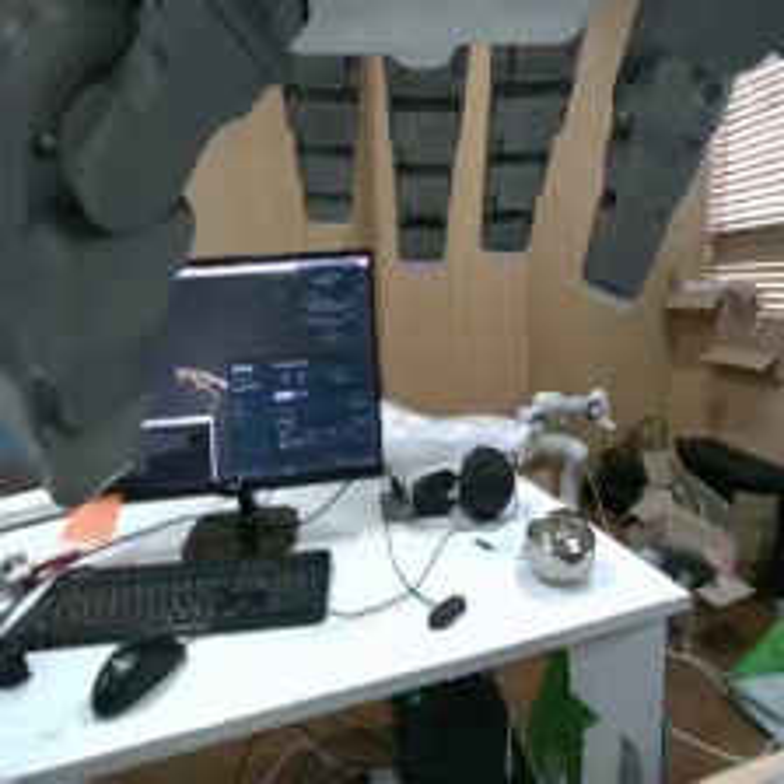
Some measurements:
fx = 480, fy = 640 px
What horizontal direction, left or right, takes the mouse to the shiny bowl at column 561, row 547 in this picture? right
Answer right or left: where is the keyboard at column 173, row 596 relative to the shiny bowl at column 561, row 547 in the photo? left
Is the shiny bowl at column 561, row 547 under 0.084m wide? no
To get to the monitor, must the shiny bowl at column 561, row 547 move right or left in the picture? left
